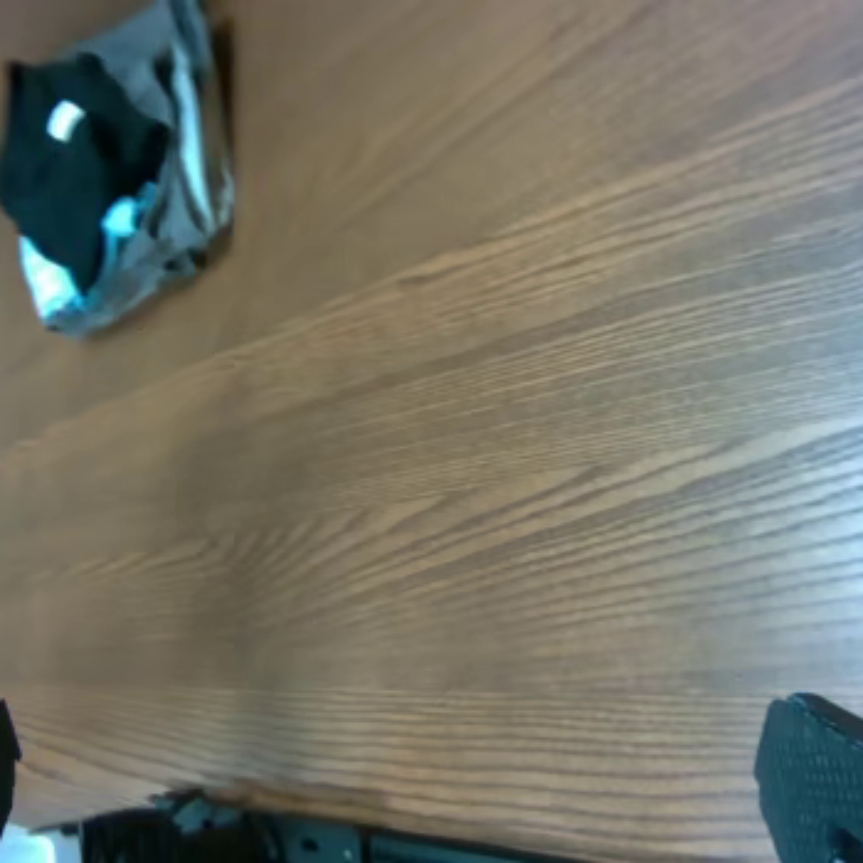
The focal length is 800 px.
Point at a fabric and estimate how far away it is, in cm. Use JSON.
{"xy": [82, 151], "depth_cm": 68.0}
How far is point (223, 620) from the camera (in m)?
0.650
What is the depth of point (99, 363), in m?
0.862
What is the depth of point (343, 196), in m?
0.626
